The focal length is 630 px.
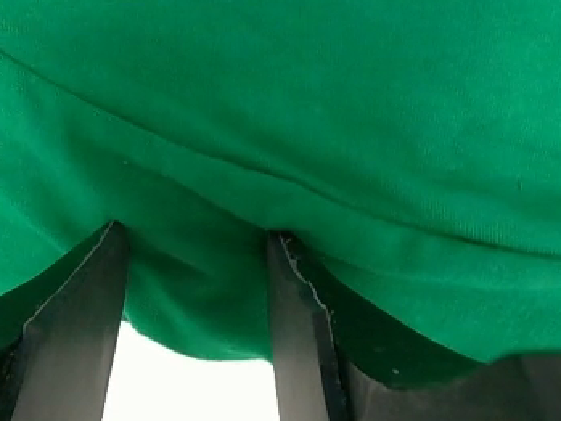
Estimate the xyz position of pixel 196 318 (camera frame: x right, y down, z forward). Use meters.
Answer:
(-0.021, 0.026, 0.154)

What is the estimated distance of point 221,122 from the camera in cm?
13.1

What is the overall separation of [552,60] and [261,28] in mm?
55

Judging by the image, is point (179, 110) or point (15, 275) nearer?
point (179, 110)

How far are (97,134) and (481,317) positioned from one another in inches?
3.80

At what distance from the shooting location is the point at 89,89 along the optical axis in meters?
0.132

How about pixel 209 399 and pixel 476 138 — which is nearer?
pixel 476 138

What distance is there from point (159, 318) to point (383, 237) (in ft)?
0.193

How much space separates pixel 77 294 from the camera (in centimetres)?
10.1

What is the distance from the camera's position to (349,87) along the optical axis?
0.413 feet

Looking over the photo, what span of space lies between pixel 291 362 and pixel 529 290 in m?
0.064

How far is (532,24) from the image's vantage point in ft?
0.390

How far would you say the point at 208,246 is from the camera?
149 mm

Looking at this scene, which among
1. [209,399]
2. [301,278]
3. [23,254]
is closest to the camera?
[301,278]

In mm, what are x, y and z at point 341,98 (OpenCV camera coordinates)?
(12, -22, 127)

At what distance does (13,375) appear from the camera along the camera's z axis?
0.229 ft

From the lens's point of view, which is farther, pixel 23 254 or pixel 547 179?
pixel 23 254

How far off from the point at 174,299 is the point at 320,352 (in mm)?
77

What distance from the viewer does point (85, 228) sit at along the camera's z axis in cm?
14.7

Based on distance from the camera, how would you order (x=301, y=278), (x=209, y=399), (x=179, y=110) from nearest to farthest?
(x=301, y=278) → (x=179, y=110) → (x=209, y=399)

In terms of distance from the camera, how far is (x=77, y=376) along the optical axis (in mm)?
101

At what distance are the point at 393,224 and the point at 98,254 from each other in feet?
0.205

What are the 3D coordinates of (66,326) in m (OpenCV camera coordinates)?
(-0.032, 0.017, 0.093)
